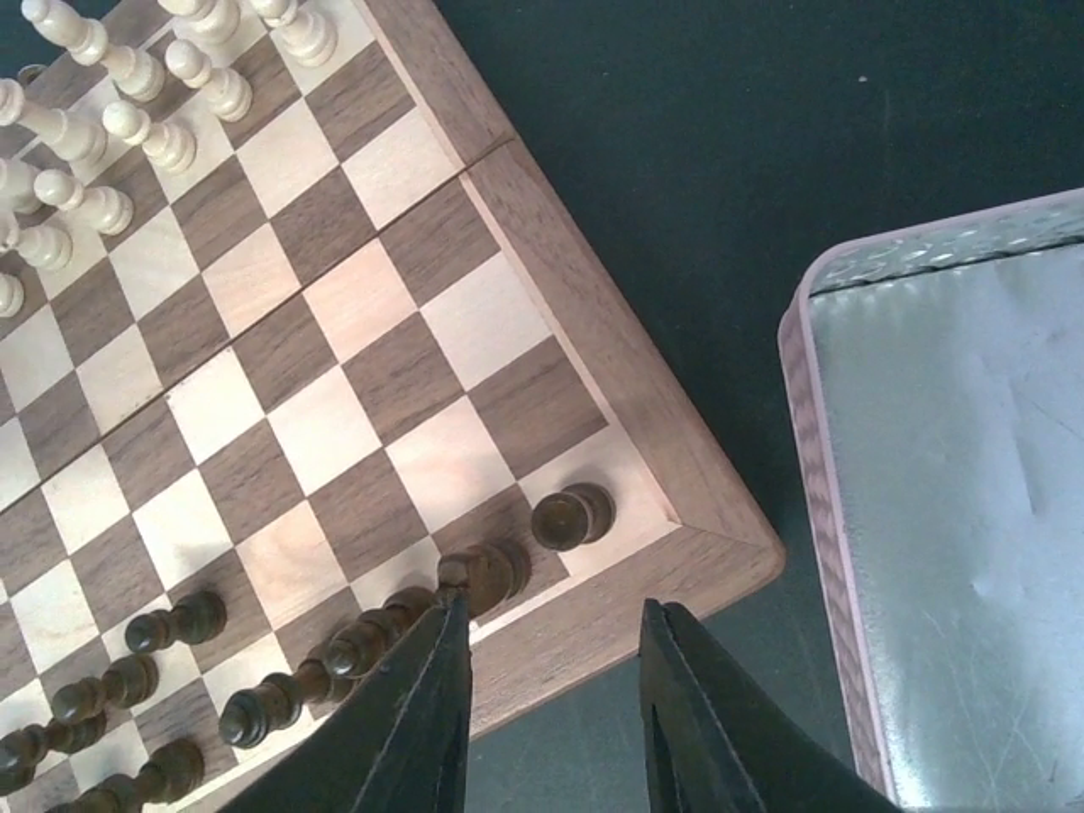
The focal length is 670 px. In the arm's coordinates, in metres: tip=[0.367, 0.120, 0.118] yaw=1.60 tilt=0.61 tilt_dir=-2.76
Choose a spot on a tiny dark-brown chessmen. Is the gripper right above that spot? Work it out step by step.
Tiny dark-brown chessmen: pixel (573, 514)
Where the gripper would land: (629, 568)
Gap right in the picture ≈ -0.009 m
Gap up in the picture ≈ 0.015 m
Picture right, in the arm's axes = (cos(yaw), sin(yaw)) = (cos(1.60), sin(1.60)) = (-0.029, 1.000)
Picture up, in the arm's axes = (-sin(yaw), cos(yaw)) = (-1.000, -0.029)
Move = gap right × picture right + gap up × picture up = -0.009 × (-0.029, 1.000) + 0.015 × (-1.000, -0.029) = (-0.015, -0.009) m
Target = tip + move = (0.367, 0.120) + (-0.015, -0.009) = (0.352, 0.111) m
Length of the move = √((-0.015)² + (-0.009)²) = 0.017 m
Lined up (within 0.02 m)? 0.017 < 0.02, so yes
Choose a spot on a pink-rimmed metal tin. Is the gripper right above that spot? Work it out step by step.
Pink-rimmed metal tin: pixel (949, 507)
Where the gripper would land: (629, 568)
Gap right in the picture ≈ 0.083 m
Gap up in the picture ≈ 0.016 m
Picture right, in the arm's axes = (cos(yaw), sin(yaw)) = (cos(1.60), sin(1.60)) = (-0.029, 1.000)
Picture up, in the arm's axes = (-sin(yaw), cos(yaw)) = (-1.000, -0.029)
Move = gap right × picture right + gap up × picture up = 0.083 × (-0.029, 1.000) + 0.016 × (-1.000, -0.029) = (-0.018, 0.083) m
Target = tip + move = (0.367, 0.120) + (-0.018, 0.083) = (0.349, 0.203) m
Length of the move = √((-0.018)² + 0.083²) = 0.085 m
Lined up (within 0.02 m)? 0.085 ≥ 0.02, so no
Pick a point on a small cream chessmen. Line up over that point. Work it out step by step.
Small cream chessmen: pixel (116, 112)
Where the gripper would land: (629, 568)
Gap right in the picture ≈ -0.152 m
Gap up in the picture ≈ 0.137 m
Picture right, in the arm's axes = (cos(yaw), sin(yaw)) = (cos(1.60), sin(1.60)) = (-0.029, 1.000)
Picture up, in the arm's axes = (-sin(yaw), cos(yaw)) = (-1.000, -0.029)
Move = gap right × picture right + gap up × picture up = -0.152 × (-0.029, 1.000) + 0.137 × (-1.000, -0.029) = (-0.133, -0.156) m
Target = tip + move = (0.367, 0.120) + (-0.133, -0.156) = (0.234, -0.036) m
Length of the move = √((-0.133)² + (-0.156)²) = 0.205 m
Already lined up (within 0.02 m)? 0.205 ≥ 0.02, so no
